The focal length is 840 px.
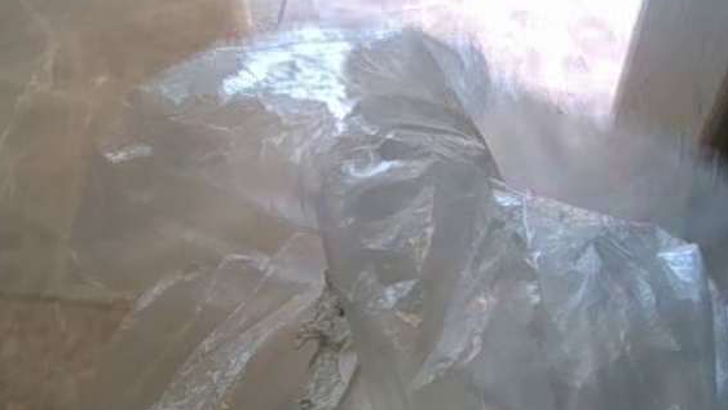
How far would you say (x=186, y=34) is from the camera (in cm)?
119.9

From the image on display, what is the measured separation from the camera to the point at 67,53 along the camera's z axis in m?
1.176

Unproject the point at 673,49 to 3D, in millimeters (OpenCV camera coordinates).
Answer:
(161, -80, 444)

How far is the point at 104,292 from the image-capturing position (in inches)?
35.88

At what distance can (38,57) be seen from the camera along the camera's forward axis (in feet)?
3.851

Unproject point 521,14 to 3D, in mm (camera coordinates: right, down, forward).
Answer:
(221, -267, 1205)

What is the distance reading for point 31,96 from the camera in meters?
1.122

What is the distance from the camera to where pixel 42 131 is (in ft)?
3.547

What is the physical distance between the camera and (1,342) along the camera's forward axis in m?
0.877

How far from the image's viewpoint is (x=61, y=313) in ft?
2.945

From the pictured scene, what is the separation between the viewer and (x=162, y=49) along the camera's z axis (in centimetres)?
117.4
